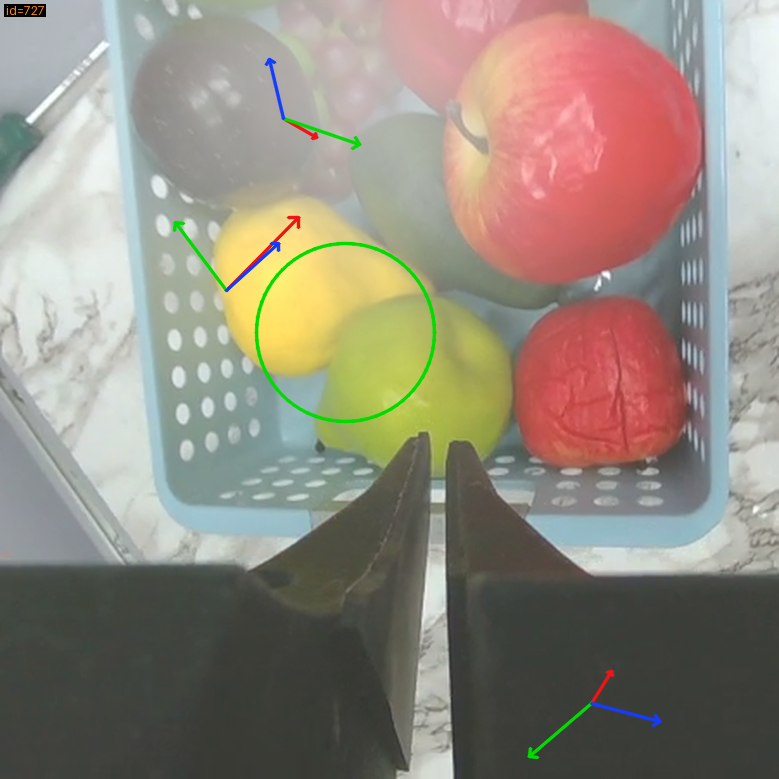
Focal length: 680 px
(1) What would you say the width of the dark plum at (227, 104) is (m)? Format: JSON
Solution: {"value_m": 0.062}
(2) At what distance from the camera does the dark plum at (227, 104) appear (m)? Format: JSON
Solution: {"value_m": 0.226}
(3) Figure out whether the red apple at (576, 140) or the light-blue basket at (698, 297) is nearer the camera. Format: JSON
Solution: {"value": "red apple"}
